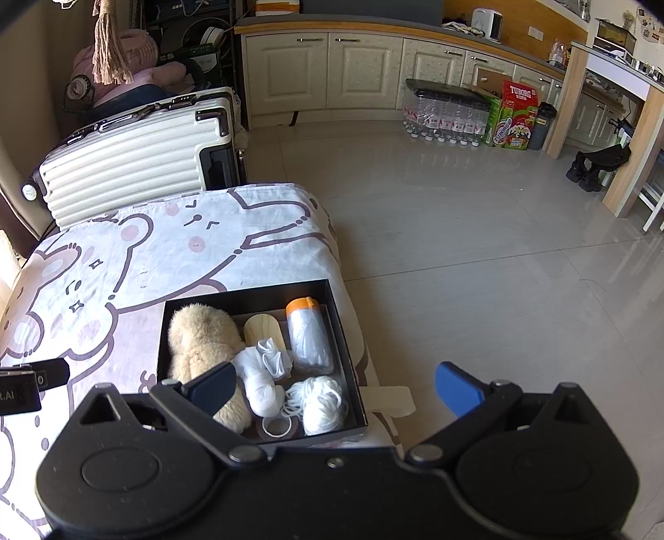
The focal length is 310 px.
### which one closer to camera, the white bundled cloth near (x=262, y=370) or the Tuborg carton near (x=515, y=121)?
the white bundled cloth

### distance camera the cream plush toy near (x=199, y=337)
roughly 29.2 cm

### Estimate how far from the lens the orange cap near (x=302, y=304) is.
roughly 36.5 cm

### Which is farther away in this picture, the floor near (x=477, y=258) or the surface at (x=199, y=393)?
the floor near (x=477, y=258)

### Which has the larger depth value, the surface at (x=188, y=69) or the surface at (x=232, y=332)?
the surface at (x=188, y=69)

